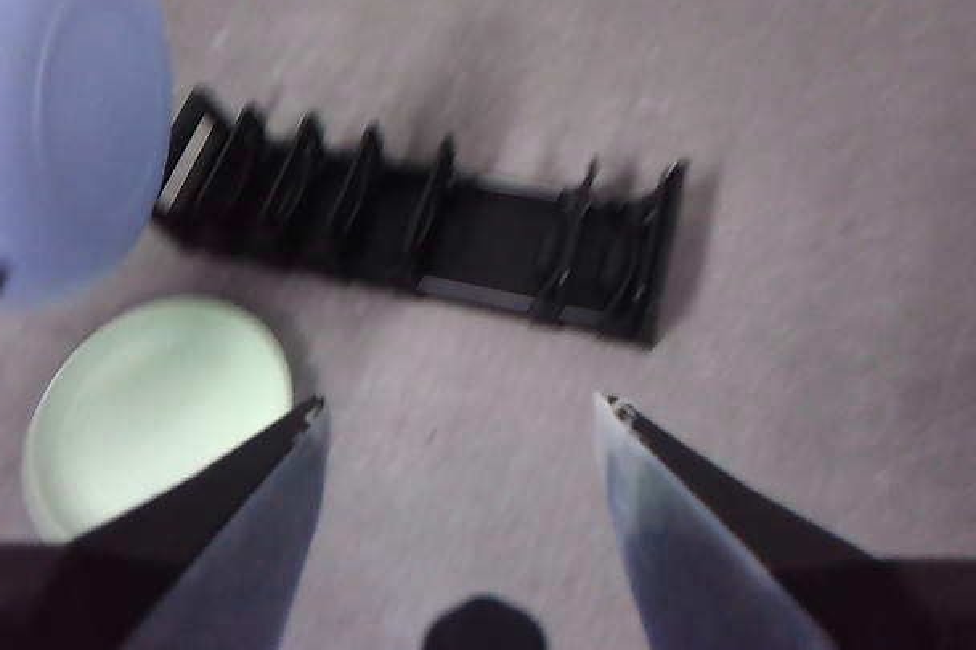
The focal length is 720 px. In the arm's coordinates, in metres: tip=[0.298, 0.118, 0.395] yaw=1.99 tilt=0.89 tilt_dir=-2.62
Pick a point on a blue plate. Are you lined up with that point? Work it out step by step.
Blue plate: pixel (47, 92)
Going straight down, the gripper lands at: (543, 606)
Error right in the picture ≈ -0.209 m
Error up in the picture ≈ 0.192 m
Picture right, in the arm's axes = (cos(yaw), sin(yaw)) = (cos(1.99), sin(1.99)) = (-0.407, 0.913)
Picture up, in the arm's axes = (-sin(yaw), cos(yaw)) = (-0.913, -0.407)
Move = error right × picture right + error up × picture up = -0.209 × (-0.407, 0.913) + 0.192 × (-0.913, -0.407) = (-0.090, -0.269) m
Target = tip + move = (0.298, 0.118) + (-0.090, -0.269) = (0.208, -0.151) m
Length of the move = √((-0.090)² + (-0.269)²) = 0.284 m
Lined up (within 0.02 m)? 0.284 ≥ 0.02, so no
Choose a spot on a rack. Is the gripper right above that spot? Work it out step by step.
Rack: pixel (421, 225)
Going straight down, the gripper lands at: (543, 606)
Error right in the picture ≈ -0.085 m
Error up in the picture ≈ 0.270 m
Picture right, in the arm's axes = (cos(yaw), sin(yaw)) = (cos(1.99), sin(1.99)) = (-0.407, 0.913)
Picture up, in the arm's axes = (-sin(yaw), cos(yaw)) = (-0.913, -0.407)
Move = error right × picture right + error up × picture up = -0.085 × (-0.407, 0.913) + 0.270 × (-0.913, -0.407) = (-0.212, -0.187) m
Target = tip + move = (0.298, 0.118) + (-0.212, -0.187) = (0.086, -0.069) m
Length of the move = √((-0.212)² + (-0.187)²) = 0.283 m
Lined up (within 0.02 m)? 0.283 ≥ 0.02, so no
